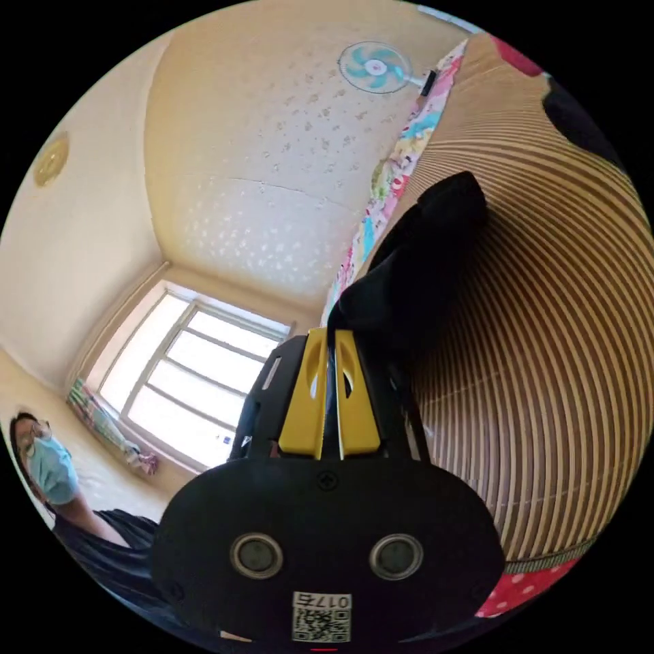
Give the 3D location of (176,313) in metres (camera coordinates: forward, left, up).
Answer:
(2.078, 2.034, 0.264)

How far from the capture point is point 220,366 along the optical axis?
1.984 meters

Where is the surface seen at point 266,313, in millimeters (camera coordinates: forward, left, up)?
(2269, 757, 242)

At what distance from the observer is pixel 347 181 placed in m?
1.173

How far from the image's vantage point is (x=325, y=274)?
6.330 ft

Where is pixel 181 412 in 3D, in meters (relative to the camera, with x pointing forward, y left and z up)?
(1.562, 1.553, -0.836)

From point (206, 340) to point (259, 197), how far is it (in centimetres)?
171.7

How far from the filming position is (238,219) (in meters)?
1.560

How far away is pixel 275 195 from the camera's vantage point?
134.3 cm

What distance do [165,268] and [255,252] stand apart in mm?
1578

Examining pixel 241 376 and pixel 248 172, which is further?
pixel 241 376

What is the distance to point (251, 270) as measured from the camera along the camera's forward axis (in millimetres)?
2072

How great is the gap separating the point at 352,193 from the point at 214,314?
2.146 metres

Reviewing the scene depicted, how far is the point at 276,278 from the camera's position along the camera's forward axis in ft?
6.900

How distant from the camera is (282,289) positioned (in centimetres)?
221.4

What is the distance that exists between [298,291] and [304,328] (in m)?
0.452

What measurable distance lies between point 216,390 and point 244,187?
2.043 meters

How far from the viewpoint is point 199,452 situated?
1.427 m

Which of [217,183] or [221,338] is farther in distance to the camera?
[221,338]

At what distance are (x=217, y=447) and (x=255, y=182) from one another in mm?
2497

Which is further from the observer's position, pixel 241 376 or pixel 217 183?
pixel 241 376
